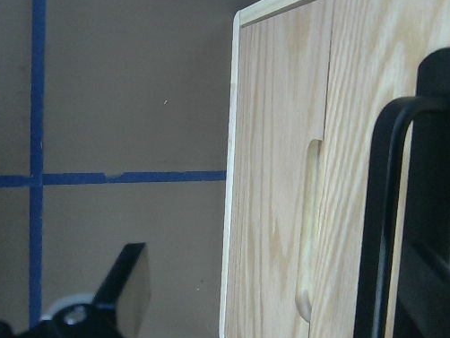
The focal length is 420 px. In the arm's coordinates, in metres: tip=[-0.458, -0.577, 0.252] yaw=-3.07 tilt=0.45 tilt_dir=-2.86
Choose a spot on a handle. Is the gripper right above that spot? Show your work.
Handle: pixel (438, 209)
Where the gripper would land: (148, 169)
Error right in the image ~ 0.066 m
Error up in the image ~ 0.014 m (measured in the arm's xy plane; from this camera angle, the point appears below the landing spot)
Image right, in the arm's axes = (cos(yaw), sin(yaw)) = (cos(-3.07), sin(-3.07)) = (-0.997, -0.072)
Image up, in the arm's axes = (-sin(yaw), cos(yaw)) = (0.072, -0.997)
Move = error right * image right + error up * image up = 0.066 * (-0.997, -0.072) + 0.014 * (0.072, -0.997) = (-0.065, -0.019) m
Goal = tip + move = (-0.458, -0.577) + (-0.065, -0.019) = (-0.523, -0.596) m
Length of the move = sqrt((-0.065)**2 + (-0.019)**2) = 0.068 m
Lined up (within 0.02 m)? 0.068 >= 0.02, so no
